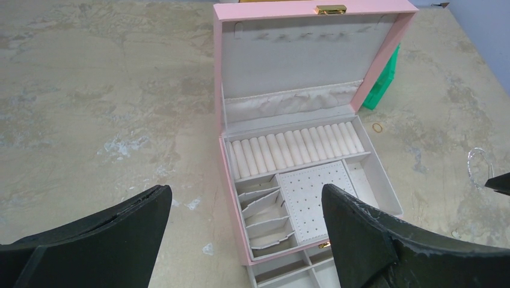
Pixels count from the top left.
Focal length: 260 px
| the box lid distance (gripper tips) | 22.3 cm |
